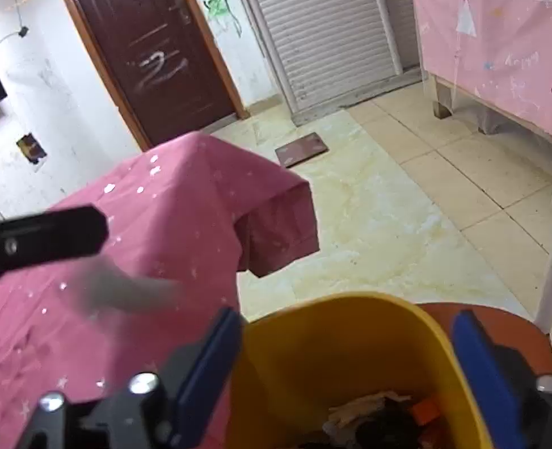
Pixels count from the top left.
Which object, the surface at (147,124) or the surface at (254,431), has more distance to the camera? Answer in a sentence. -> The surface at (147,124) is farther.
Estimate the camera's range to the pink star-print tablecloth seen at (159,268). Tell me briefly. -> Depth: 230mm.
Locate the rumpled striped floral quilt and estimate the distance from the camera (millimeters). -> I can't find the rumpled striped floral quilt in this picture.
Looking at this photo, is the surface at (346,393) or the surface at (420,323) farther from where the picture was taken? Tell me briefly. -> Probably the surface at (346,393).
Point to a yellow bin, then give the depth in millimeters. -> (341,342), 299mm
